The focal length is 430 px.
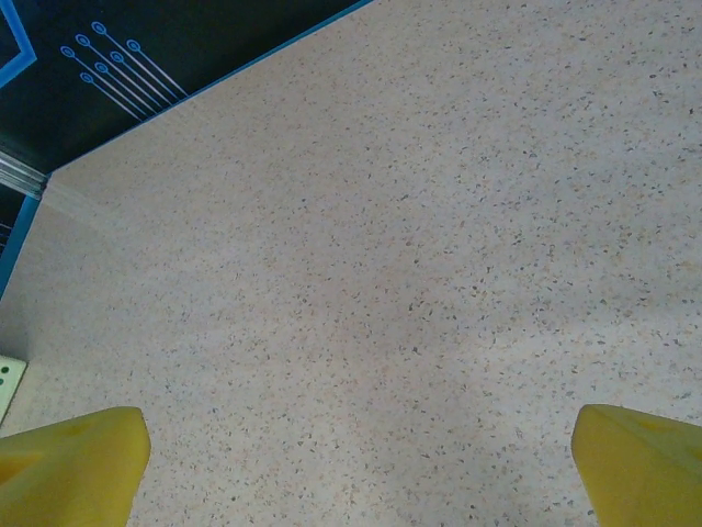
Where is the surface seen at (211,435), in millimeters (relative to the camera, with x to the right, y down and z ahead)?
(-119, 141, 359)

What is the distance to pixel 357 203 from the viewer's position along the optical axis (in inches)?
14.93

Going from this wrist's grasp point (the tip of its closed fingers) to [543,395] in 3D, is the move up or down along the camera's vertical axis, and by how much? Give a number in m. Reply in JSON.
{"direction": "down", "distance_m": 0.040}

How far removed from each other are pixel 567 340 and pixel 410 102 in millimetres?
253

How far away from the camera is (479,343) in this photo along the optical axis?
278 millimetres

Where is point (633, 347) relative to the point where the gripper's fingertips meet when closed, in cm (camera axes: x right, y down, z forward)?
(15.4, 0.9, 14.2)

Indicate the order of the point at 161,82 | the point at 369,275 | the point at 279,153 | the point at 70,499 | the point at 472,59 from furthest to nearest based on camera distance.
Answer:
the point at 161,82
the point at 279,153
the point at 472,59
the point at 369,275
the point at 70,499

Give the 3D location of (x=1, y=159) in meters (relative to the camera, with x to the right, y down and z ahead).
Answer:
(-0.651, -0.201, 0.788)

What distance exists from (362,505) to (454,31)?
408 millimetres

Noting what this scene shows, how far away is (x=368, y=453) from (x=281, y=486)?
0.074 metres

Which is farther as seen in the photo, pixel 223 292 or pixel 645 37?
pixel 223 292

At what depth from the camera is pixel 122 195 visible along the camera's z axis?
0.614 metres

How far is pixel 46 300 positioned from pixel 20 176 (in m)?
0.363

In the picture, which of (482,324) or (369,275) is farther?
(369,275)

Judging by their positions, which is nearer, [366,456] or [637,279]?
[637,279]

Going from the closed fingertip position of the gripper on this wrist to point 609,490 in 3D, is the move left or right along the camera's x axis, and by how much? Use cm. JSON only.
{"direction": "right", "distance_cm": 4.8}

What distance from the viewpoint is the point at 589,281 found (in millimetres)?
259

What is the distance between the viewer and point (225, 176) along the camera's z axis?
1.643 ft

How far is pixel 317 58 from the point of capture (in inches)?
19.69

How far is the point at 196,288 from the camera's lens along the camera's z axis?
446 millimetres

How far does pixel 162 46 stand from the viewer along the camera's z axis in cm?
58.9

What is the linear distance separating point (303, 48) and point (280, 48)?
0.062m

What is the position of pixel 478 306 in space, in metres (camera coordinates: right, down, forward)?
(0.084, 0.026, 0.288)

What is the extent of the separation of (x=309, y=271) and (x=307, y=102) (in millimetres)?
212

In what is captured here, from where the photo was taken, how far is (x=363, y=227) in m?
0.365

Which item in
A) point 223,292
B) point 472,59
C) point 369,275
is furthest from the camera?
point 223,292

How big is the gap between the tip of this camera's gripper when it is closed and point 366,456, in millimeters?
213
